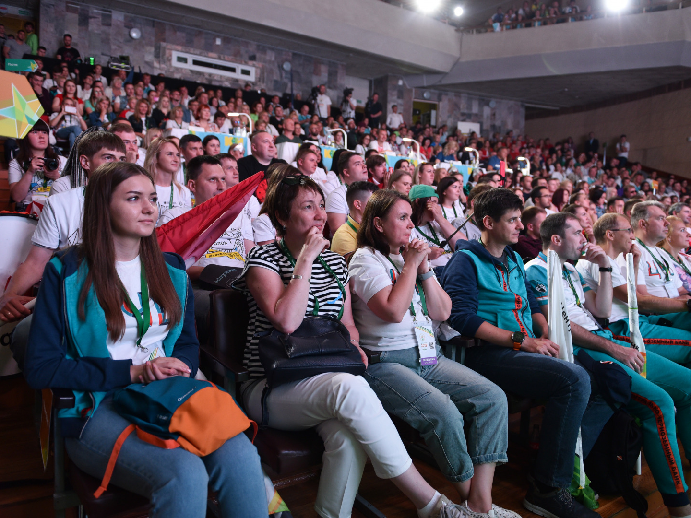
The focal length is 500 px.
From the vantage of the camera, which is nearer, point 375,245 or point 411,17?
point 375,245

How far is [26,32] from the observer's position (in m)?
9.98

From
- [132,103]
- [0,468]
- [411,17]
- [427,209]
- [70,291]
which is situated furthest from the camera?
[411,17]

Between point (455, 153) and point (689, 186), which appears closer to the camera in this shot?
point (455, 153)

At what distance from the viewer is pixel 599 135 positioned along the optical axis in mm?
15456

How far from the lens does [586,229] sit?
13.8 feet

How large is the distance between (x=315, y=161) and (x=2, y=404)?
301 cm

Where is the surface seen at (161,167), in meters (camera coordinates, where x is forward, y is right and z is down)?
(2.96, -1.08, -0.54)

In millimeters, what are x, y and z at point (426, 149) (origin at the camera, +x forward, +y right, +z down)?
(10628, 1732, -2333)

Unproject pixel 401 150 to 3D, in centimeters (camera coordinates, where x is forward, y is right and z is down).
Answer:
(934, 105, -203)

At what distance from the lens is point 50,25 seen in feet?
33.6

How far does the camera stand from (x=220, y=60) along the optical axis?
1210 centimetres

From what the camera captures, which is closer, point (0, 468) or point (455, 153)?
point (0, 468)

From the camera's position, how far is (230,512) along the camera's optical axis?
1209 mm

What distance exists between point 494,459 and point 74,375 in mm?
1314

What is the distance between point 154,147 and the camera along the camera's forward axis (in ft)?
9.82

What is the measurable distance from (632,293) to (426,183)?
2895mm

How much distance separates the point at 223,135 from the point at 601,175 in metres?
10.8

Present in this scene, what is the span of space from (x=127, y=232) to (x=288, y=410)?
69cm

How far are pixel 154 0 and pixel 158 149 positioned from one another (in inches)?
352

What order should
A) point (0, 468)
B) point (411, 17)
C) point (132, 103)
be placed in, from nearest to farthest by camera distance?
point (0, 468) < point (132, 103) < point (411, 17)

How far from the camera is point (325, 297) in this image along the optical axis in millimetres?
1710

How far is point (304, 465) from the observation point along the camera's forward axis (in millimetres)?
1452
